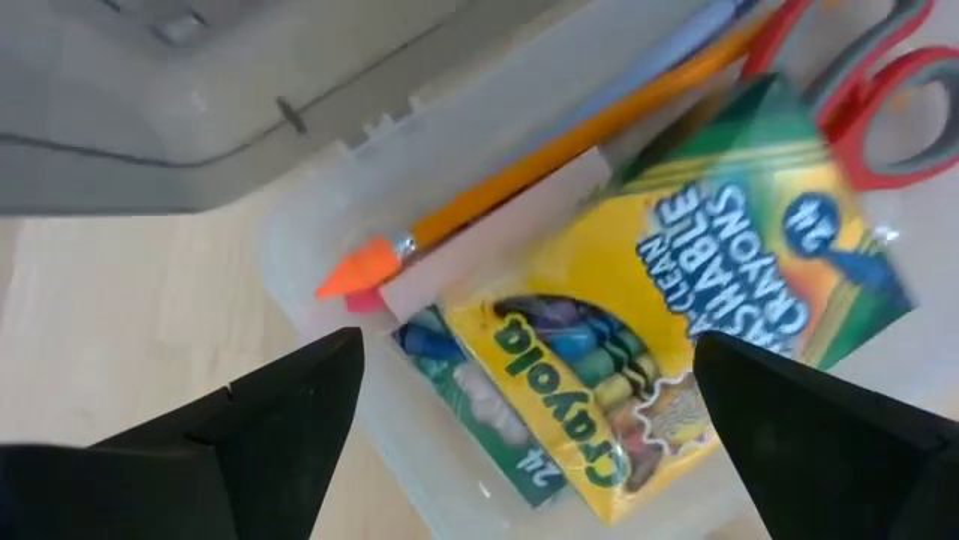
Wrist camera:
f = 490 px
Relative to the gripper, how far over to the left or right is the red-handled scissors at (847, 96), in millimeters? Roughly 104 mm to the right.
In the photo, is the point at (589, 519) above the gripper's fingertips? No.
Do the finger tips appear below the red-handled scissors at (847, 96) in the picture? Yes.
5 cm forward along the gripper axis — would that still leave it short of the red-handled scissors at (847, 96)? yes
